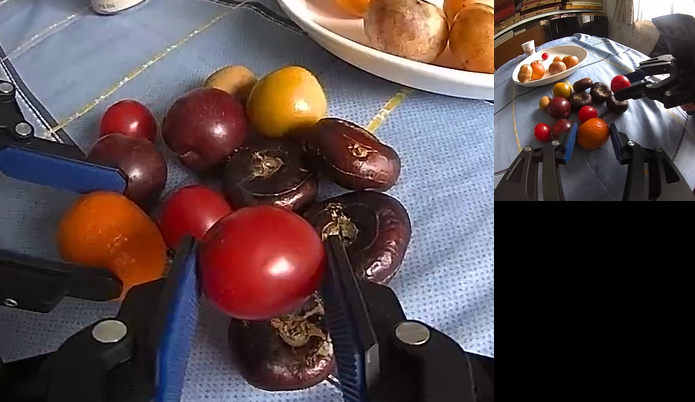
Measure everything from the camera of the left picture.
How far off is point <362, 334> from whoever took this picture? Estimated at 83 mm.
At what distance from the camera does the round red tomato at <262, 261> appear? 105 mm.
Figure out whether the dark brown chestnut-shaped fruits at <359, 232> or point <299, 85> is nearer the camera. That would be the dark brown chestnut-shaped fruits at <359, 232>.
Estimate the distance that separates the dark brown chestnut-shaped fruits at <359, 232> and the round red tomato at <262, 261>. approx 65 mm
